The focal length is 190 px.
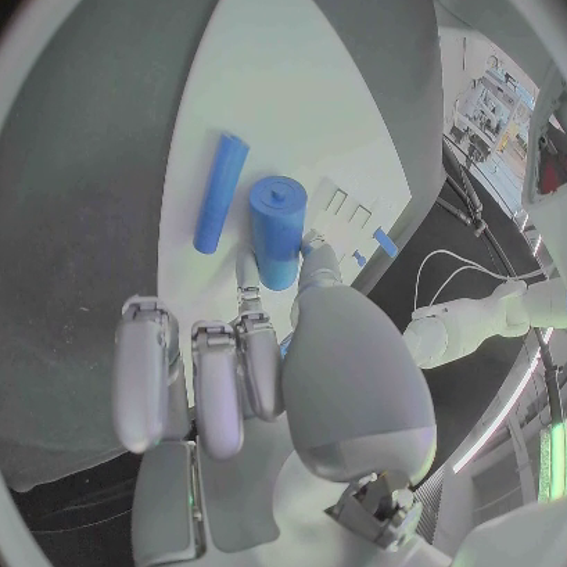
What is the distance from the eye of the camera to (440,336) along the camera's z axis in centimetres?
29.9

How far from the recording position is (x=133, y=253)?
0.087 metres

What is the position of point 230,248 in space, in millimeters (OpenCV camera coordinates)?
(-37, -20, 128)

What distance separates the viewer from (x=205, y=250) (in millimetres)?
96

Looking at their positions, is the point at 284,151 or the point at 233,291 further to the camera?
the point at 233,291

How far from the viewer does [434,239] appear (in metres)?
0.578

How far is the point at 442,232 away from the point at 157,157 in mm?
831

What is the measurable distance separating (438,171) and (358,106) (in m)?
0.442

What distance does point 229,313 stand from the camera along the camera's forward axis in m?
0.175

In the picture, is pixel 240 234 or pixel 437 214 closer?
pixel 240 234

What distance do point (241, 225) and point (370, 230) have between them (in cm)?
22.4

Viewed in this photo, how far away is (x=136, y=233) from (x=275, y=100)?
91 mm

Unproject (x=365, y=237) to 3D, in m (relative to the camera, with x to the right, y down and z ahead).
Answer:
(0.126, -0.058, 0.270)

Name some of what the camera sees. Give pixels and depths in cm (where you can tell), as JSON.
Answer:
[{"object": "slimmer blue rod", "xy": [221, 189], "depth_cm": 8.2}, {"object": "blue cylinder", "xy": [276, 228]}]

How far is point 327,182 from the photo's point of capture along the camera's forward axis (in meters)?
0.145

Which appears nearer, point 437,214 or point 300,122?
point 300,122

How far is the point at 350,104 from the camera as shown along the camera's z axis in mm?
105

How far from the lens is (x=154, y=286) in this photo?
0.109 meters
